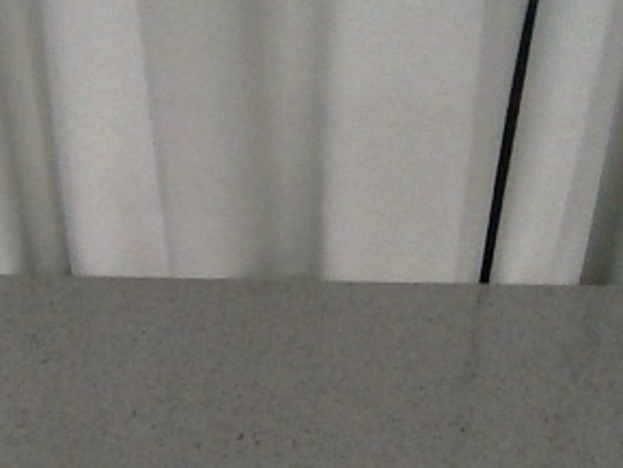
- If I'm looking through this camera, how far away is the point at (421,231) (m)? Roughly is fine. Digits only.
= 0.65
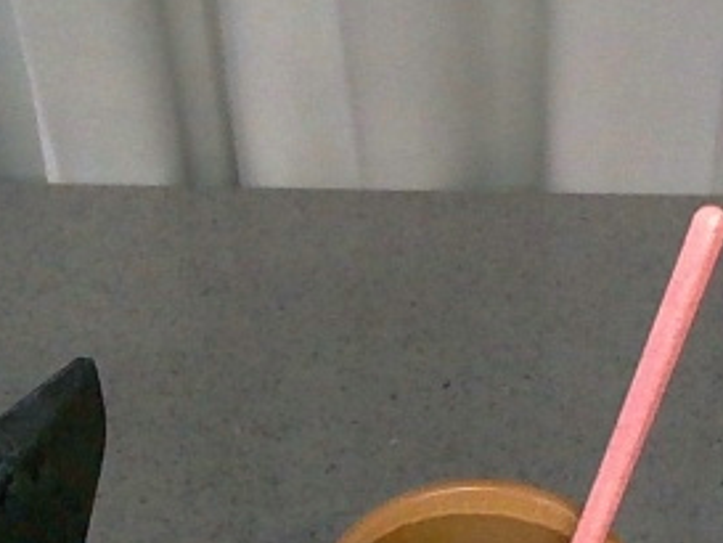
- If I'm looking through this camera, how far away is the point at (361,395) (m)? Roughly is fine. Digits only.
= 0.51
